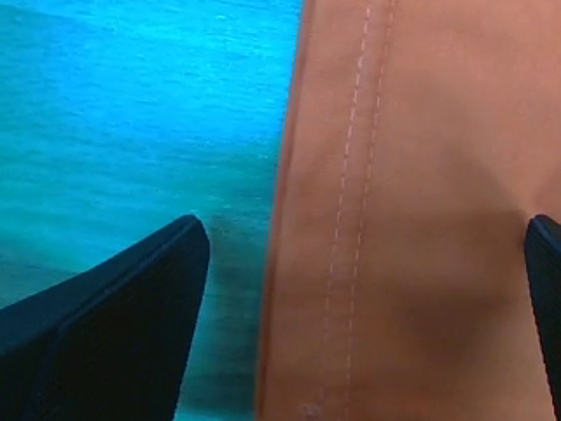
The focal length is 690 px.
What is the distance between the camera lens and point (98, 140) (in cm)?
16.4

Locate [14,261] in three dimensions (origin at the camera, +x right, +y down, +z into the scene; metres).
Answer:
(-0.060, 0.011, 0.170)

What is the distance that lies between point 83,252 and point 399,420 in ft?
0.274

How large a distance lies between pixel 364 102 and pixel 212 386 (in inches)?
2.97

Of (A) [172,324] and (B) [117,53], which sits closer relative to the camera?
(A) [172,324]

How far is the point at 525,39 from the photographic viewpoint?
14.9cm

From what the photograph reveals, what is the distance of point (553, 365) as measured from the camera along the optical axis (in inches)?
4.88

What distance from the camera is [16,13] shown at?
163mm

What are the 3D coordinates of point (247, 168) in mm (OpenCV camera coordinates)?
(-7, -10, 161)

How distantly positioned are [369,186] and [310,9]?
0.043m

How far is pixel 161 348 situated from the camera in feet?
0.423

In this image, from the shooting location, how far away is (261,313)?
165 mm

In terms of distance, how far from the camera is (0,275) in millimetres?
171

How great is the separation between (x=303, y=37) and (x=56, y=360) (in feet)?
0.301

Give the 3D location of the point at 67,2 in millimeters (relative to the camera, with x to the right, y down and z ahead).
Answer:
(-48, -48, 161)

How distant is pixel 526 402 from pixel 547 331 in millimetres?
39

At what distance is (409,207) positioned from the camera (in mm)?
157

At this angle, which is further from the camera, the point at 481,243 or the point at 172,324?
the point at 481,243

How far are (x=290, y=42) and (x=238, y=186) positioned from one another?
0.035 meters

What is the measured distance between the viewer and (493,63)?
151 millimetres
